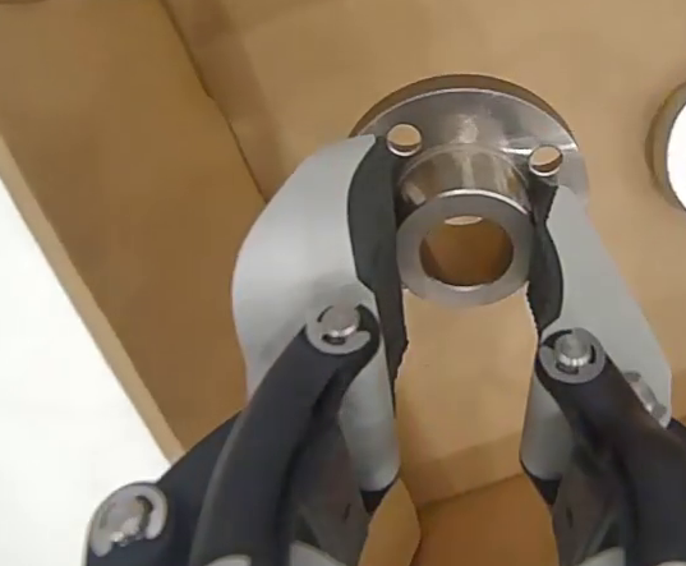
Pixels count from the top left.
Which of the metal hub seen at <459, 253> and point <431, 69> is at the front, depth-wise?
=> the metal hub seen at <459, 253>
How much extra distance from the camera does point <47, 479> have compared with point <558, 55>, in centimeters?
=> 9.3 centimetres
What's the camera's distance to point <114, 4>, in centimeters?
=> 16.3 centimetres
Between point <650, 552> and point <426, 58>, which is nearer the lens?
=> point <650, 552>
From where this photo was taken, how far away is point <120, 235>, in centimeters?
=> 15.5 centimetres
